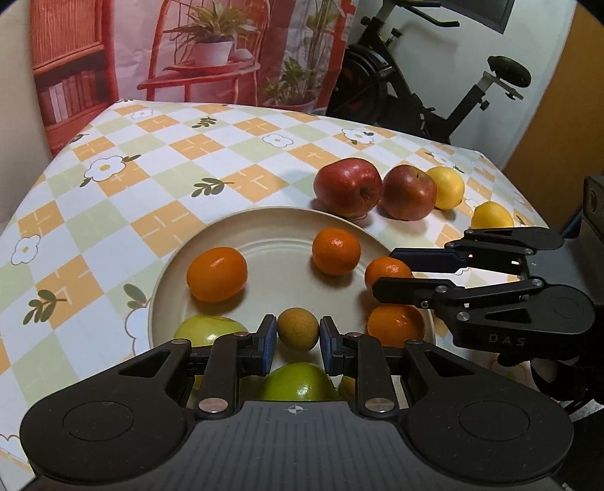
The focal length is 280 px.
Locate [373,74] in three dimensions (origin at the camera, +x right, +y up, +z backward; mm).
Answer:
(367, 858, -1103)

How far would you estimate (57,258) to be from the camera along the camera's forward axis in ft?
0.612

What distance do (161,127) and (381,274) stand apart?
1.207ft

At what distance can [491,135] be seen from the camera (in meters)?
1.108

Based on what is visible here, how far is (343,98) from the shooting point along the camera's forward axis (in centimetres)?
129.1

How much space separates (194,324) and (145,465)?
103 mm

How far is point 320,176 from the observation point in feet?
0.852

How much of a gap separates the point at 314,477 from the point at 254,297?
16.8 centimetres

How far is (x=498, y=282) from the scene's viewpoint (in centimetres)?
27.5

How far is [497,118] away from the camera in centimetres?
103.5

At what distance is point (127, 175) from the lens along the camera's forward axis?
0.272 m

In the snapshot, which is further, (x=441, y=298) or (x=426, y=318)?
(x=426, y=318)

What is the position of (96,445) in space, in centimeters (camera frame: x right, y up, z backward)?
(-4.2, -4.0, -3.8)

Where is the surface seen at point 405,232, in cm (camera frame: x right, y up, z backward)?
(12.0, 2.5, -29.6)

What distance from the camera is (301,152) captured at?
36.5 centimetres

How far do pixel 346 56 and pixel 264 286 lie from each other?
140.1 cm

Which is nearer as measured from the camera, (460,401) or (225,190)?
(460,401)

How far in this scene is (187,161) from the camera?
0.308m

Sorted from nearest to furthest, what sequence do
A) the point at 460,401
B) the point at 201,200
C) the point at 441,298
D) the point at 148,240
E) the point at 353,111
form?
the point at 460,401
the point at 441,298
the point at 148,240
the point at 201,200
the point at 353,111

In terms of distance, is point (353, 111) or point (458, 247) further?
point (353, 111)

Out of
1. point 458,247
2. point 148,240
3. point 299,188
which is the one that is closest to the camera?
point 458,247

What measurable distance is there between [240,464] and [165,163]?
12.95 inches

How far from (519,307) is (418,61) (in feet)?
5.179
